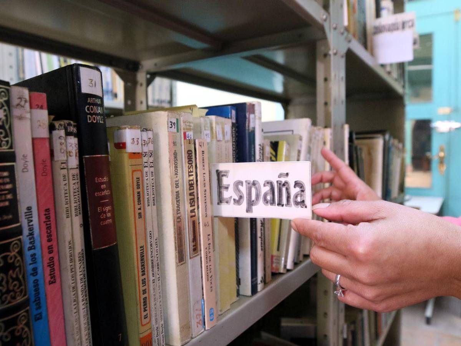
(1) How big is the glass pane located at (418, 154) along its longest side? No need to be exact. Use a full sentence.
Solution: Tip to tip, the glass pane located at (418, 154) measures about 0.4m.
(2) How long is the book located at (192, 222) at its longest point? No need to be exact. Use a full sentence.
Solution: Based on the photo, the length of the book located at (192, 222) is estimated at 0.2m.
